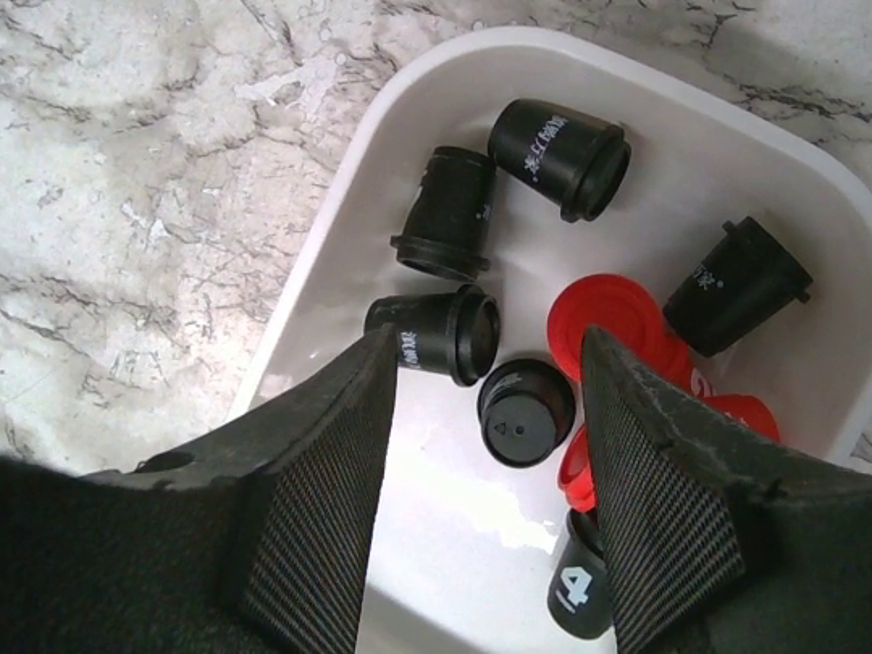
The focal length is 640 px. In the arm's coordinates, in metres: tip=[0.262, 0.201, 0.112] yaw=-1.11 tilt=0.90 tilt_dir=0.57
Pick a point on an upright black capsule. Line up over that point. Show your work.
Upright black capsule: pixel (524, 409)
Where the gripper would land: (519, 320)
Offset right in the picture: about 0.005 m
Offset up in the picture: about -0.026 m
Picture right, in the arm's axes = (cos(yaw), sin(yaw)) = (cos(-1.11), sin(-1.11)) = (0.445, -0.896)
Picture up, in the arm's axes = (-sin(yaw), cos(yaw)) = (0.896, 0.445)
Move = offset right * picture right + offset up * picture up = 0.005 * (0.445, -0.896) + (-0.026) * (0.896, 0.445) = (-0.021, -0.016) m
Goal = tip + move = (0.262, 0.201) + (-0.021, -0.016) = (0.241, 0.185) m
Distance to move = sqrt((-0.021)^2 + (-0.016)^2) = 0.026 m
Lined up before moving (within 0.02 m)? 0.026 >= 0.02, so no
